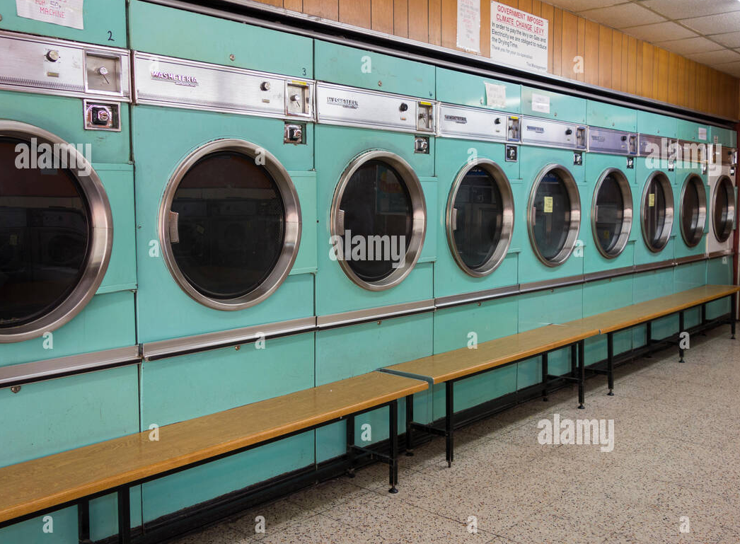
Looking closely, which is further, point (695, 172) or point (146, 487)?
point (695, 172)

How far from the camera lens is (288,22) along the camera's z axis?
145 inches

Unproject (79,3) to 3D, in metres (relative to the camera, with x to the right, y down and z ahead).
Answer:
(-1.20, -1.11, 2.80)

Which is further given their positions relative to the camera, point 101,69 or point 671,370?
point 671,370

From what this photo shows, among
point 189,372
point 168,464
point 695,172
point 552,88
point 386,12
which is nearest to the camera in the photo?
point 168,464

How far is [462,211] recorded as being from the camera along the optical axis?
4956mm

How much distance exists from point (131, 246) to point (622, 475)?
119 inches

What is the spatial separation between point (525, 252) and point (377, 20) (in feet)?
7.46

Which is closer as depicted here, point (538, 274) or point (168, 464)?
point (168, 464)

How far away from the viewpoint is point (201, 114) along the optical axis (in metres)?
3.24

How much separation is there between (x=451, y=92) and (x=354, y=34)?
3.04 feet

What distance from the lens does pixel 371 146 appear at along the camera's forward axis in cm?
409

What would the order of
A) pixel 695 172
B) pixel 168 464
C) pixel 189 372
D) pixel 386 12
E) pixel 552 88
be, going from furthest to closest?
pixel 695 172 > pixel 552 88 > pixel 386 12 > pixel 189 372 > pixel 168 464

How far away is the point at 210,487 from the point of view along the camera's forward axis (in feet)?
11.1

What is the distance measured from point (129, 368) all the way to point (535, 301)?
11.8 ft

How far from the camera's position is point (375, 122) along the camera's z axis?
4097 mm

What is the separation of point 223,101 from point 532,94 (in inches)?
118

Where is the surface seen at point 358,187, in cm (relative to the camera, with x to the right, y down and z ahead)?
(-7, -52, 420)

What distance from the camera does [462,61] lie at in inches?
189

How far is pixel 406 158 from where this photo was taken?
4360mm

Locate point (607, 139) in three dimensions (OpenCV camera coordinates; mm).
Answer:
(2244, -1257, 6420)

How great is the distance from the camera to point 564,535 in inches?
127

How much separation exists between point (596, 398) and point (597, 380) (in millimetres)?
655
